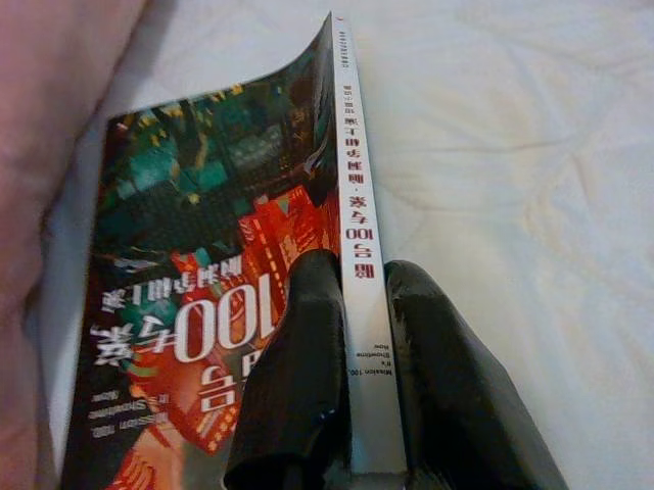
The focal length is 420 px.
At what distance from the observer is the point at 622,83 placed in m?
0.181

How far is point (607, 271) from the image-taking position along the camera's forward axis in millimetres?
142

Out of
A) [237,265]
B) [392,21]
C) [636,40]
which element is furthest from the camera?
[392,21]

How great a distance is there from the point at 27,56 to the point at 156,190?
0.241 feet

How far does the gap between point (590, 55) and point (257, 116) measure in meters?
0.159

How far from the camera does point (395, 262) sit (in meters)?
0.098

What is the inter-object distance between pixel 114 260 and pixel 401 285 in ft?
0.451

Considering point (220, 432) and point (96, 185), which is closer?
point (220, 432)

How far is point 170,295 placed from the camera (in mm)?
163

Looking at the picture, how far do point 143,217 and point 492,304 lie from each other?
14.7 centimetres

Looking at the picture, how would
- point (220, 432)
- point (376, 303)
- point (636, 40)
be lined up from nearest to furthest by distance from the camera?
1. point (376, 303)
2. point (220, 432)
3. point (636, 40)

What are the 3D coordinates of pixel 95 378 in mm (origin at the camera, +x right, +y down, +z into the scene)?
(-84, 49, 151)

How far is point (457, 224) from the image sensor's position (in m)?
0.160

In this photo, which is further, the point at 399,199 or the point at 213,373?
the point at 399,199

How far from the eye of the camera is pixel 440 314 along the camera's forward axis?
0.241ft

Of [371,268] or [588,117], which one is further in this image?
[588,117]

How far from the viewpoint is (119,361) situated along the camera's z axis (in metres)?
0.153

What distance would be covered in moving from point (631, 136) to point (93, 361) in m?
0.228

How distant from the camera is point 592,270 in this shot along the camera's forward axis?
14.3cm

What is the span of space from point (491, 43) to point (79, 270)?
0.728 feet

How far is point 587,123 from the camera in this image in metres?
0.174

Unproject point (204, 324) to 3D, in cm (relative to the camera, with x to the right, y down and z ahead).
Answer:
(-4.5, 3.0, 15.5)

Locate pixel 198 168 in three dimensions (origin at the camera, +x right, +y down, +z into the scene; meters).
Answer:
(-0.059, -0.034, 0.191)
